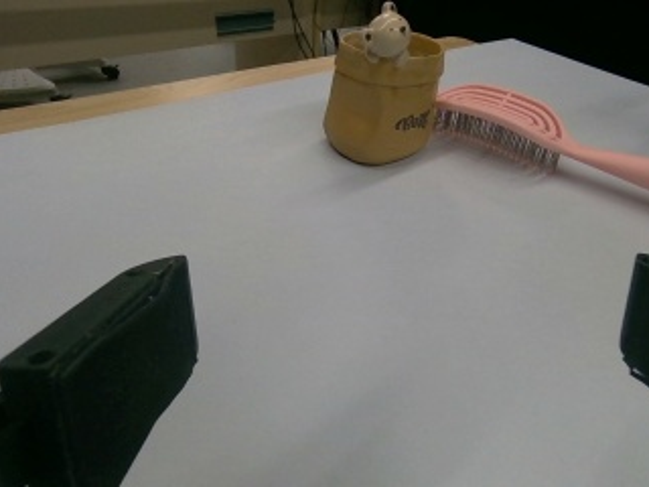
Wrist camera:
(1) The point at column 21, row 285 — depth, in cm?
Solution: ~22.3cm.
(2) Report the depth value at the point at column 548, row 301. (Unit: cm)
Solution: ~22.7cm.
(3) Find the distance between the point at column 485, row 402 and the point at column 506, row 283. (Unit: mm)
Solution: ~80mm.
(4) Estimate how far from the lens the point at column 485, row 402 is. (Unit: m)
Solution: ~0.180m.
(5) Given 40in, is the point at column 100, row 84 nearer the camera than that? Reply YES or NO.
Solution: NO.
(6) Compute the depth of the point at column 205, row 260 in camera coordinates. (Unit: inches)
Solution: ~9.5in.
